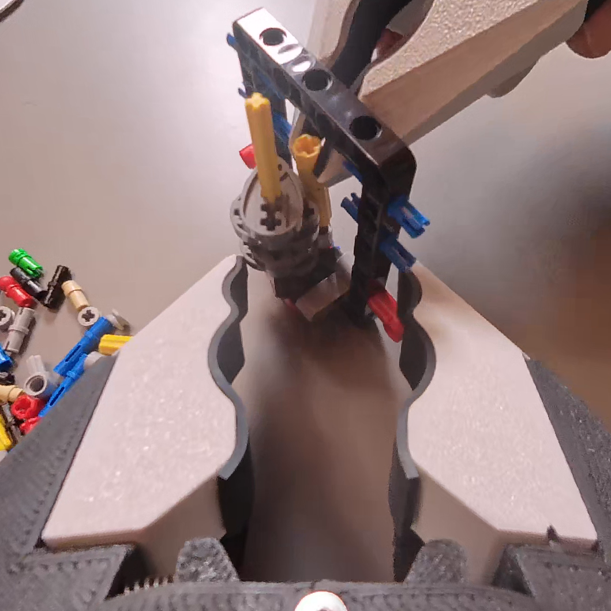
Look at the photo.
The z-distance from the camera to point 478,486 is 2.7 in.
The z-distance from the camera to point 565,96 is 8.2 in.
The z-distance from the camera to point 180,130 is 8.2 in.
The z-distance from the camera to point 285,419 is 6.2 in.
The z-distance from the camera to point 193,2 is 9.4 in.
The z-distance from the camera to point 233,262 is 5.0 in.
